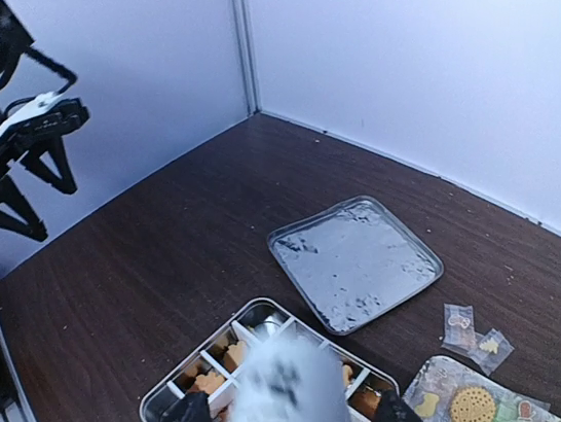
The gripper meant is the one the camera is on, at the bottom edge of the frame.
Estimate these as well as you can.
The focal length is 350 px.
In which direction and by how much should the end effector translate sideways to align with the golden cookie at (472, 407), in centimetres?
18.5 to the right

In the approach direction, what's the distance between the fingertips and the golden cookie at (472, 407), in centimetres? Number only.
12.1

